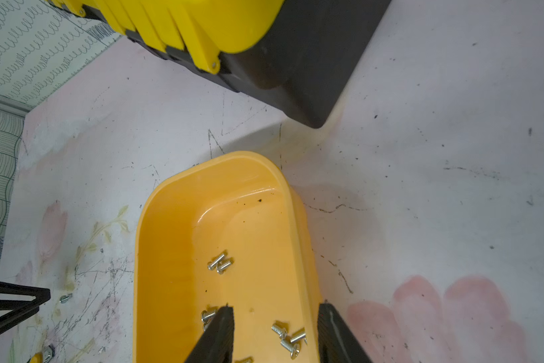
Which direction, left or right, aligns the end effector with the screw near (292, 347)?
Right
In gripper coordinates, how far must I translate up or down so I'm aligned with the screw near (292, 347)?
10.7 cm down
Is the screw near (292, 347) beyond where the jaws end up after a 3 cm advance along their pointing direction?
Yes
